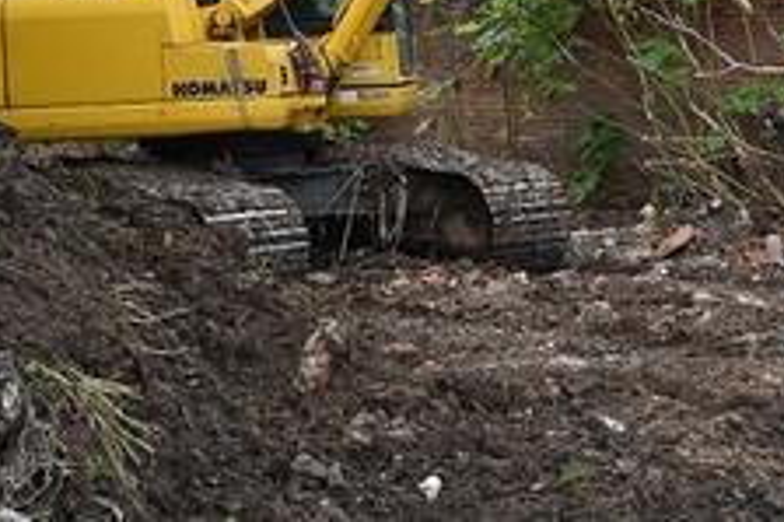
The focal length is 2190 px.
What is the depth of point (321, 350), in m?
6.402
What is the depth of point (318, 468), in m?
5.547
